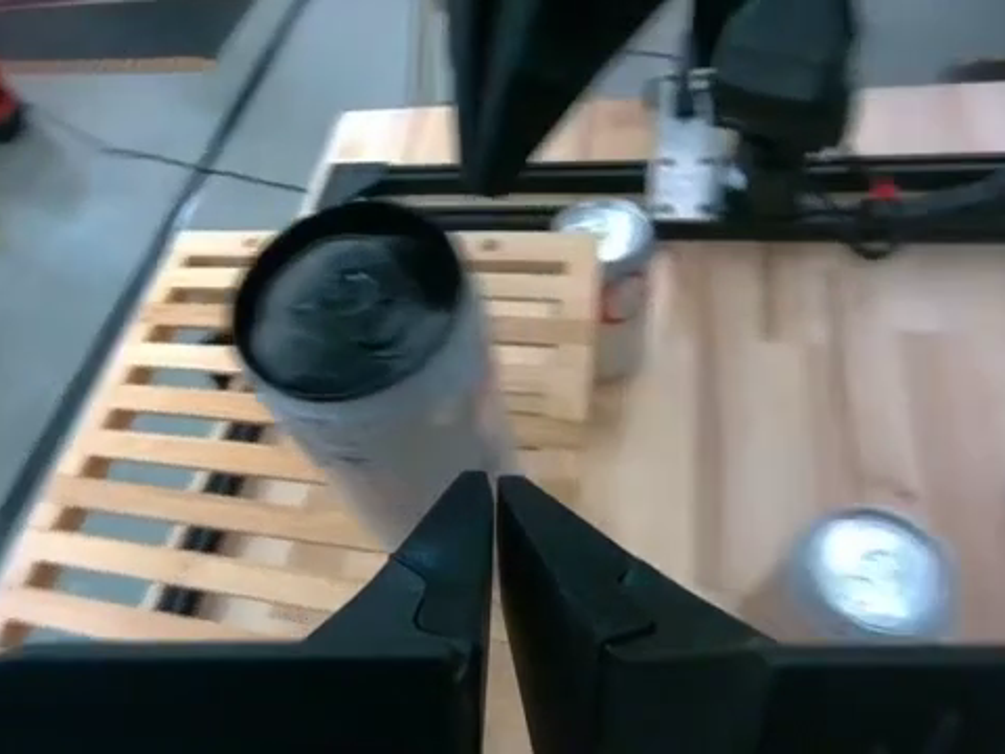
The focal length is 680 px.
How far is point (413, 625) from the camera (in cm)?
6.0
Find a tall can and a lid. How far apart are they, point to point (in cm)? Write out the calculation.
Tall can: pixel (363, 338), depth ≈ 14.1 cm
Lid: pixel (599, 210), depth ≈ 41.5 cm
Difference in the image plane ≈ 15.2 cm
Depth difference = 41.5 − 14.1 = 27.4 cm
Distance = √(difference in the image plane² + depth difference²) = √(15.2² + 27.4²) = 31.3 cm
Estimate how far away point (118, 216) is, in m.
2.144
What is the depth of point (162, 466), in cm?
32.4
